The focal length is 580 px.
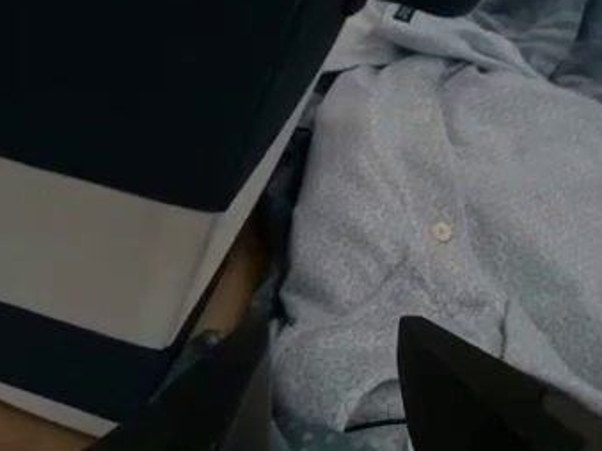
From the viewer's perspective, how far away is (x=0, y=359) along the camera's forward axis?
0.203 m

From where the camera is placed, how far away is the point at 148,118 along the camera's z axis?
4.34 inches

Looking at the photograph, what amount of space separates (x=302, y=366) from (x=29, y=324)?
3.63 inches

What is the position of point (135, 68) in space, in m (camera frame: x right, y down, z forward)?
(-0.029, -0.028, 0.103)

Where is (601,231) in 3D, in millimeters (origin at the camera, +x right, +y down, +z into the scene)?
(171, 4, 331)

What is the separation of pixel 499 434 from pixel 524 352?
22.0 centimetres

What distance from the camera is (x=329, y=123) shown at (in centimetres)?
33.0

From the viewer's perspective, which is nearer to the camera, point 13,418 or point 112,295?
point 112,295

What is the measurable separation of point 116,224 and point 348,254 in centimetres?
16.0

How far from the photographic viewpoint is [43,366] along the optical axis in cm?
19.7

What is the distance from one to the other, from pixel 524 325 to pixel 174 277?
0.206 meters

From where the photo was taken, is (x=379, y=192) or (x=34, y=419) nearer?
(x=34, y=419)

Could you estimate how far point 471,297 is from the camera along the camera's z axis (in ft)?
0.923

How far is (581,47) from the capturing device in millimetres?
529

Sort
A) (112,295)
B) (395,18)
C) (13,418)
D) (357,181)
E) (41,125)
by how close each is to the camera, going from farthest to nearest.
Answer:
(395,18), (357,181), (13,418), (112,295), (41,125)

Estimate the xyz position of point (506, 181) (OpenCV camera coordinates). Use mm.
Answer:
(119, -25, 336)

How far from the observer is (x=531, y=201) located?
0.329 m

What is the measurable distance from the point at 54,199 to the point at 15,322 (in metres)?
0.069

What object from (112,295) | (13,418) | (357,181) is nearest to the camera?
(112,295)

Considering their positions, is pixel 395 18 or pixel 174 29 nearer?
pixel 174 29

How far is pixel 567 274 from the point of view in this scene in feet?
1.000

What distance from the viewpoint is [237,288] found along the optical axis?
315 mm

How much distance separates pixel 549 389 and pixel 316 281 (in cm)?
19.4
